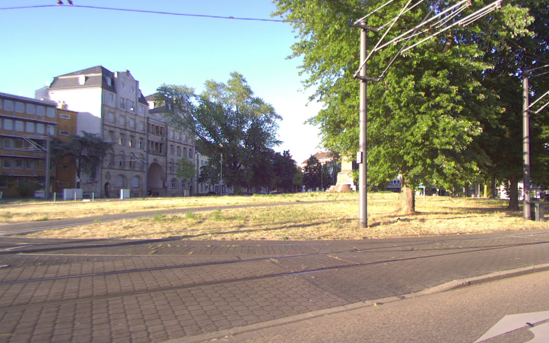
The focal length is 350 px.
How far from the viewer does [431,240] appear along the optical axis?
989cm

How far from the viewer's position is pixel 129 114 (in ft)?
251

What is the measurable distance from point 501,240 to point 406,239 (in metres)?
2.66

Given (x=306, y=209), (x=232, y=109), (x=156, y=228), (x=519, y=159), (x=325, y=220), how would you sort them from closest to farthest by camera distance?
(x=156, y=228) < (x=325, y=220) < (x=306, y=209) < (x=519, y=159) < (x=232, y=109)

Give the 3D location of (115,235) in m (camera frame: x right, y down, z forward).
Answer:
(-4.51, 1.76, 10.25)

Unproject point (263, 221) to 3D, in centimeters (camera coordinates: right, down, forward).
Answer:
(-39, 179, 1289)

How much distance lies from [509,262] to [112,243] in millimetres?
9118

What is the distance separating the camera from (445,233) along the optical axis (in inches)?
448

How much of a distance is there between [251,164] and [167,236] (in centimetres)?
5920

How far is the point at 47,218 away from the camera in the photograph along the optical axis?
1378 centimetres

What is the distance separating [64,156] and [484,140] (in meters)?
71.2

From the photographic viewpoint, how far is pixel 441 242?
9398mm

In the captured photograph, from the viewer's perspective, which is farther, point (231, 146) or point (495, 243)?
point (231, 146)

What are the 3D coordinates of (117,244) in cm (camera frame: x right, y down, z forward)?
(-389, 175, 893)

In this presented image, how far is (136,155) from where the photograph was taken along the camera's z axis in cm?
7823

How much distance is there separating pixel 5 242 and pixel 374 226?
10.6 meters

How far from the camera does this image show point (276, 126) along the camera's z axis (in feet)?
214

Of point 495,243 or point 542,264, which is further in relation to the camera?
point 495,243

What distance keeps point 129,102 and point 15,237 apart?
7278cm

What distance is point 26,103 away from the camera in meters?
66.0

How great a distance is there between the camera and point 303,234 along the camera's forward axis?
10208 millimetres

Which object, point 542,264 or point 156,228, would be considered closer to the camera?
point 542,264

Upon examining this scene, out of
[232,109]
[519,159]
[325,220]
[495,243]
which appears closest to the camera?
[495,243]
